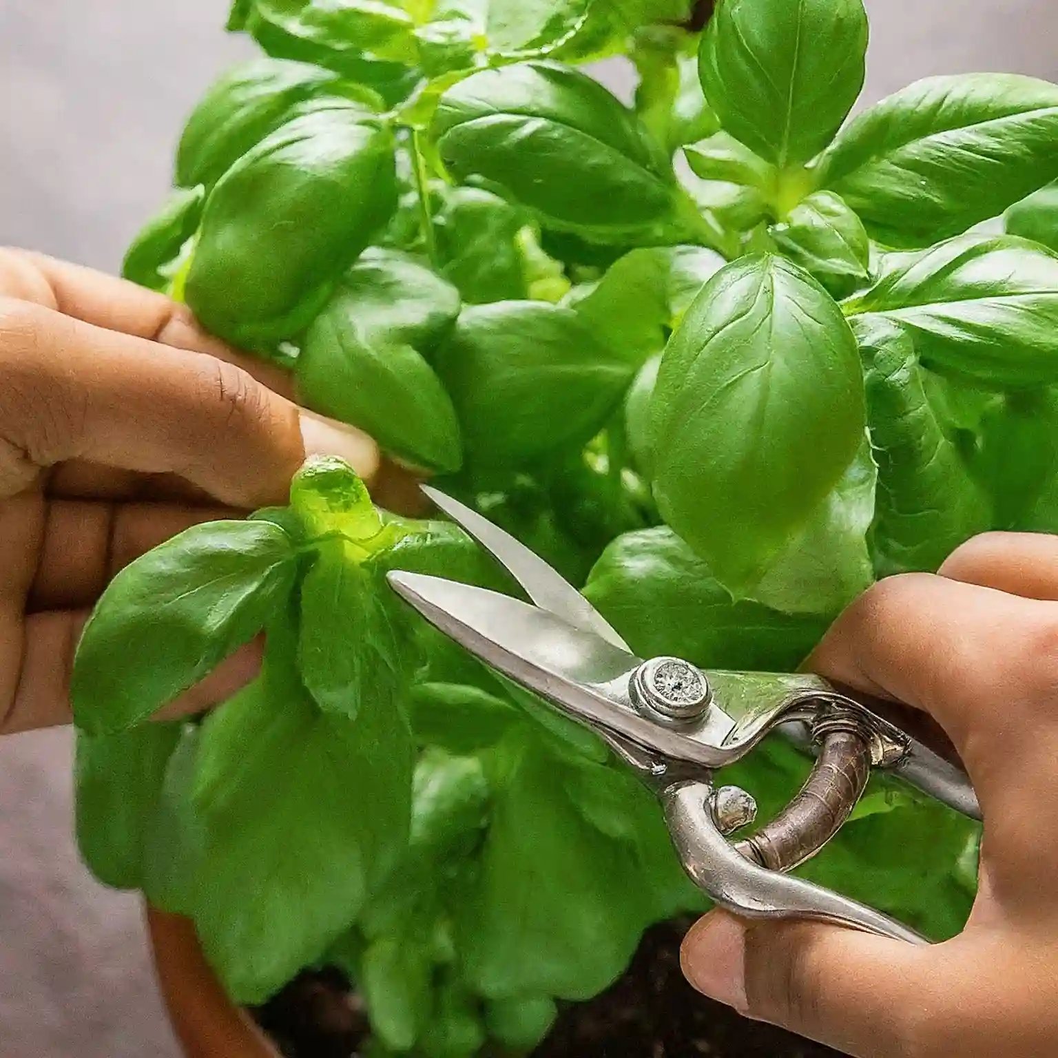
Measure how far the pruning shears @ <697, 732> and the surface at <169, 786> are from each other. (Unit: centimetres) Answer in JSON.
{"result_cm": 12.6}
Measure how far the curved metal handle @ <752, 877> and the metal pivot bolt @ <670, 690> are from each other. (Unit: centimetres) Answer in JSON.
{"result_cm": 3.8}
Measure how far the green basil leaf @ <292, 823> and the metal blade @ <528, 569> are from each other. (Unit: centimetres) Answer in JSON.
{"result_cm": 6.5}
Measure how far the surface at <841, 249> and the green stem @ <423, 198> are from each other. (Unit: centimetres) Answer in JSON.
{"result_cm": 9.9}
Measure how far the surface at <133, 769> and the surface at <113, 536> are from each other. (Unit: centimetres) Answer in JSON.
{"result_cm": 5.6}
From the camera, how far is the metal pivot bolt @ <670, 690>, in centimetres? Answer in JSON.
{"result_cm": 33.1}
